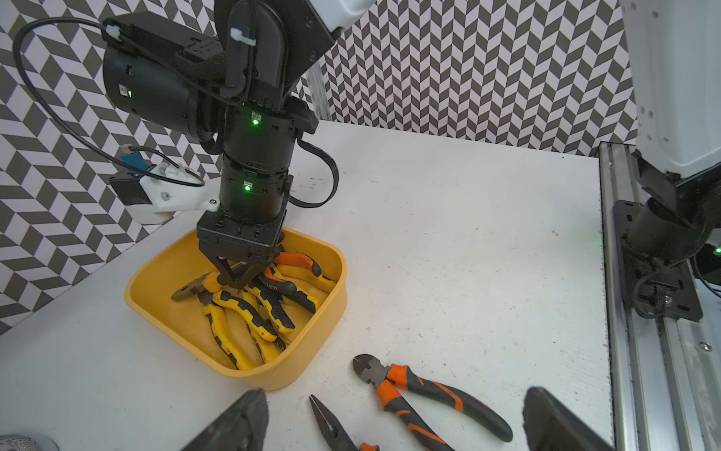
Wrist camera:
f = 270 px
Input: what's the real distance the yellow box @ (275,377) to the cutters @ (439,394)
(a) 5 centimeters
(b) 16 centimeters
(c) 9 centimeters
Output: b
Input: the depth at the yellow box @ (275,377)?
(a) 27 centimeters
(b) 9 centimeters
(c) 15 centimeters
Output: a
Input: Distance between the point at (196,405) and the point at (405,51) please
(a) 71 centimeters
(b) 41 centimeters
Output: a
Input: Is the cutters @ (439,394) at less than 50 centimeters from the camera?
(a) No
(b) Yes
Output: b
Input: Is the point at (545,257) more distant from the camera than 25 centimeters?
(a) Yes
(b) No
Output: a
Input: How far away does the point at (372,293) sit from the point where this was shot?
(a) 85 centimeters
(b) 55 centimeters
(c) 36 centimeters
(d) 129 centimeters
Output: c
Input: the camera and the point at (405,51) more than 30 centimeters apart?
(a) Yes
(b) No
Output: a
